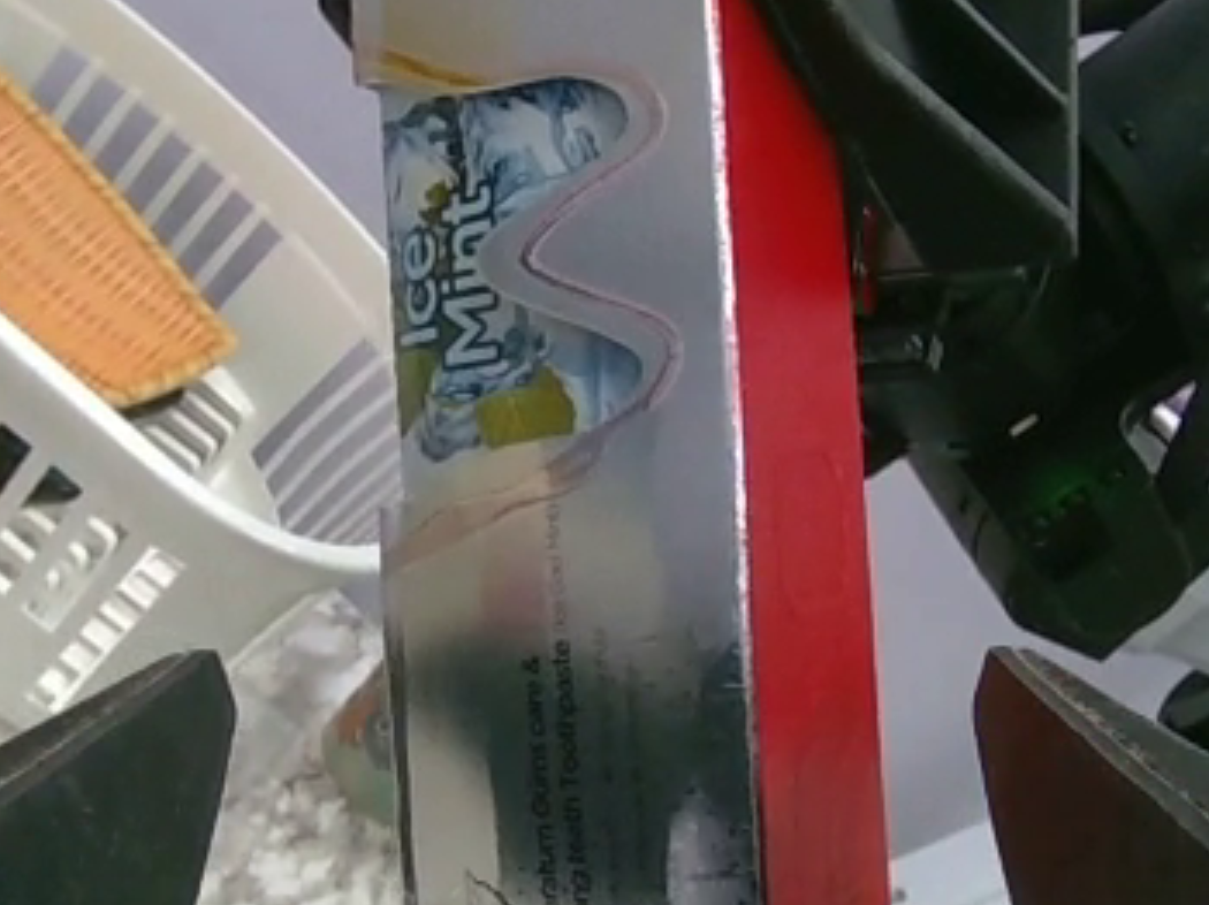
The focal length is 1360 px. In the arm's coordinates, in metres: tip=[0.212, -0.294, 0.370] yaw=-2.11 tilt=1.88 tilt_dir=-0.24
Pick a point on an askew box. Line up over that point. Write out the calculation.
Askew box: pixel (623, 571)
Spot straight below the gripper: (593, 680)
Error right in the picture ≈ -0.010 m (measured parallel to the ground, though from here the point appears right of the landing spot)
Error up in the picture ≈ -0.010 m (measured parallel to the ground, though from here the point appears above the landing spot)
Picture right, in the arm's axes = (cos(yaw), sin(yaw)) = (cos(-2.11), sin(-2.11)) = (-0.513, -0.858)
Picture up, in the arm's axes = (-sin(yaw), cos(yaw)) = (0.858, -0.513)
Move = error right * picture right + error up * picture up = -0.010 * (-0.513, -0.858) + (-0.010) * (0.858, -0.513) = (-0.003, 0.014) m
Goal = tip + move = (0.212, -0.294) + (-0.003, 0.014) = (0.209, -0.280) m
Length of the move = sqrt((-0.003)^2 + 0.014^2) = 0.014 m
Lined up before the move (within 0.02 m)? 0.014 < 0.02, so yes
